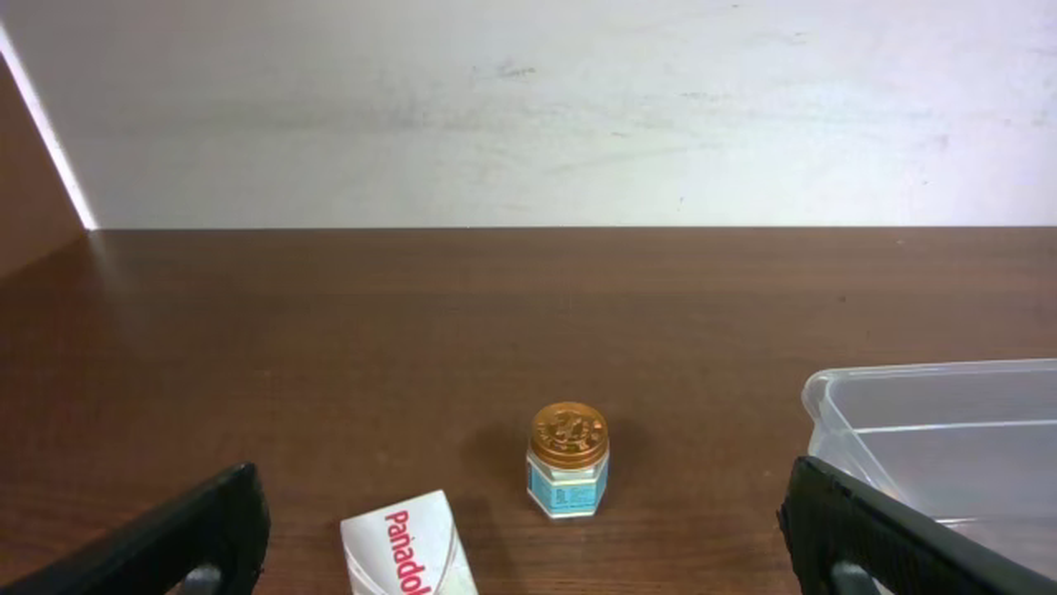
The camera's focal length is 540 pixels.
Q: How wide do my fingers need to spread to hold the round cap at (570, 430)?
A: 0.037 m
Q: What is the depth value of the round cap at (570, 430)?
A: 0.269 m
